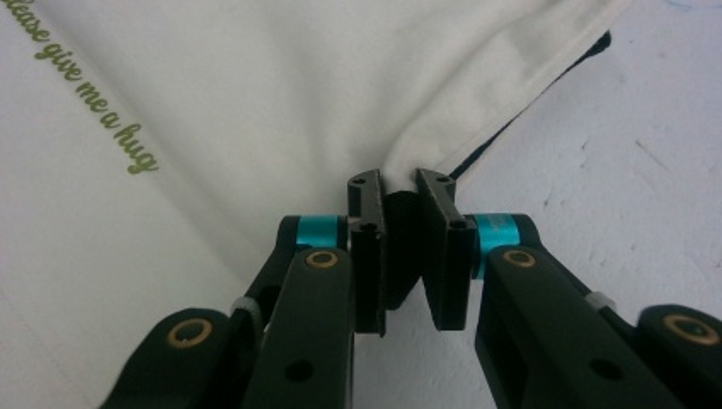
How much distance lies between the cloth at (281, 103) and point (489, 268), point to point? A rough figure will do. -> 0.08 m.
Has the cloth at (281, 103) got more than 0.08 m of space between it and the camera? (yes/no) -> Yes.
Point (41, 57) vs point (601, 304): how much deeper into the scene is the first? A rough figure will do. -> 0.07 m.
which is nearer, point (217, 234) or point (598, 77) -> Point (217, 234).
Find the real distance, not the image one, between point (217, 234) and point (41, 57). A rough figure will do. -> 0.09 m.
